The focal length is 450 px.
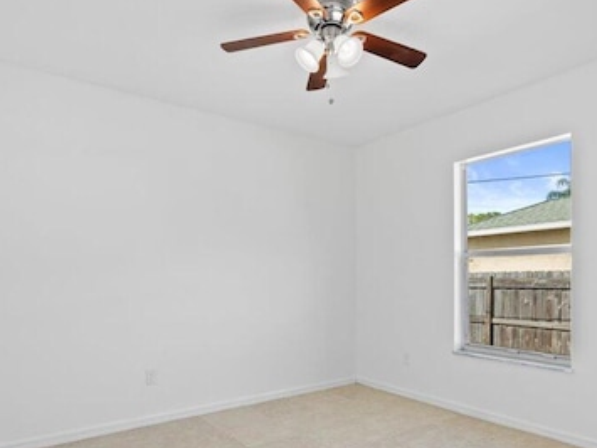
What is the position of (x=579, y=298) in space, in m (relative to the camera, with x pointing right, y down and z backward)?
(1.92, 0.52, -2.92)

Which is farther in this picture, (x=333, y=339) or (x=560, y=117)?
(x=333, y=339)

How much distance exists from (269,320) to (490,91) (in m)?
2.68

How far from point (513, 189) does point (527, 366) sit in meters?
1.39

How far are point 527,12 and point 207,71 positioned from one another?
2.02m

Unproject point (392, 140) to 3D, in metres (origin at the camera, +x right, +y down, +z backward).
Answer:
(0.96, -0.81, -4.58)

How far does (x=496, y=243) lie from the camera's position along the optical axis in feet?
12.1

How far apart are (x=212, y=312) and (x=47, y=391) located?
132 cm

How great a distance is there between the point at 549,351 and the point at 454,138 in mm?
1906

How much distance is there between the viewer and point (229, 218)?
4.05m

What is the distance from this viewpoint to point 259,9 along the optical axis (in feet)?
8.38

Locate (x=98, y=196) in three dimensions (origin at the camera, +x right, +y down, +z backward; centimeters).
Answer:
(-146, -18, -342)

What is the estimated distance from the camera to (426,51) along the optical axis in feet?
9.65

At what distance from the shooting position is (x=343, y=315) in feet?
15.5

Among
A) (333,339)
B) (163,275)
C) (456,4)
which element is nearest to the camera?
(456,4)

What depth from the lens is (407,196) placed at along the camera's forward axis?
4.35m

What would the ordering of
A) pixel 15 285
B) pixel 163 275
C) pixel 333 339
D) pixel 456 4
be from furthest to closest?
pixel 333 339, pixel 163 275, pixel 15 285, pixel 456 4

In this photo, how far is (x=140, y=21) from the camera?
2.71m

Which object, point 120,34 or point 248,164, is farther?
point 248,164

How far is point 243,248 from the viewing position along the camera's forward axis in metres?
4.10

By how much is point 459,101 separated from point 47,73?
307 cm

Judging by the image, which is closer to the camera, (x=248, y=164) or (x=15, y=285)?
(x=15, y=285)

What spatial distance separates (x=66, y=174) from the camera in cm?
331
